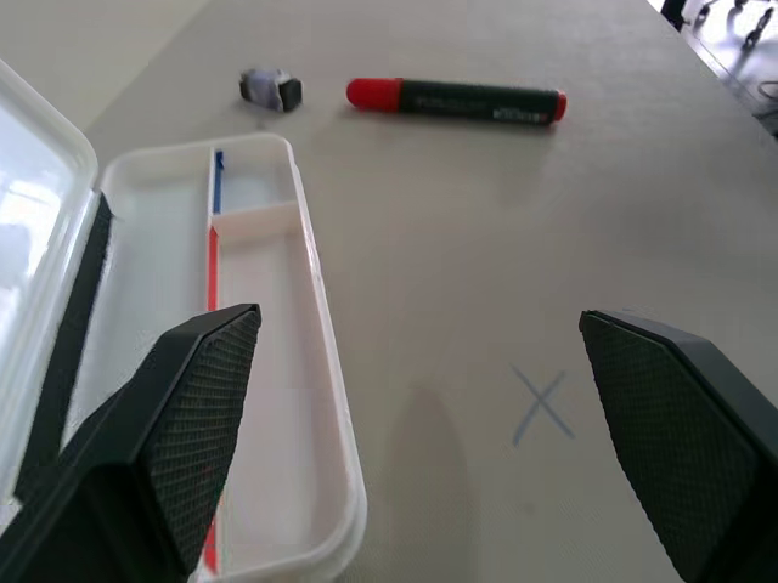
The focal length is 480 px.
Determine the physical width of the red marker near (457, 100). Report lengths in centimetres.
1.7 cm.
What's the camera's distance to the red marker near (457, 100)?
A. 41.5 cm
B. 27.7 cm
B
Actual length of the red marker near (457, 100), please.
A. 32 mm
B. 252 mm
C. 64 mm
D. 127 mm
D
